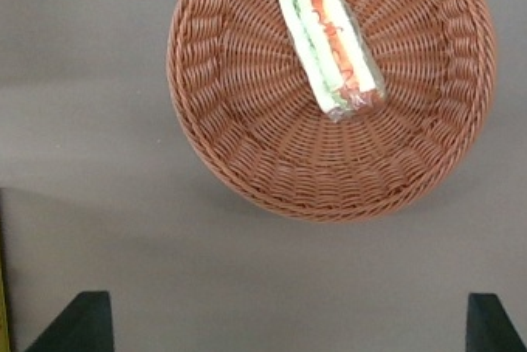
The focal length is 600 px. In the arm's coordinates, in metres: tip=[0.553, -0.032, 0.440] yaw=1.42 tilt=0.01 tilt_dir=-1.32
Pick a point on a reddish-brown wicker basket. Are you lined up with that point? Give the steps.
Reddish-brown wicker basket: pixel (253, 123)
Going straight down, the gripper lands at: (325, 109)
Error right in the image ≈ -0.075 m
Error up in the image ≈ -0.034 m
Image right, in the arm's axes = (cos(yaw), sin(yaw)) = (cos(1.42), sin(1.42)) = (0.150, 0.989)
Image up, in the arm's axes = (-sin(yaw), cos(yaw)) = (-0.989, 0.150)
Move = error right × image right + error up × image up = -0.075 × (0.150, 0.989) + (-0.034) × (-0.989, 0.150) = (0.022, -0.079) m
Goal = tip + move = (0.553, -0.032) + (0.022, -0.079) = (0.575, -0.111) m
Length of the move = √(0.022² + (-0.079)²) = 0.082 m
Lined up (within 0.02 m)? 0.082 ≥ 0.02, so no
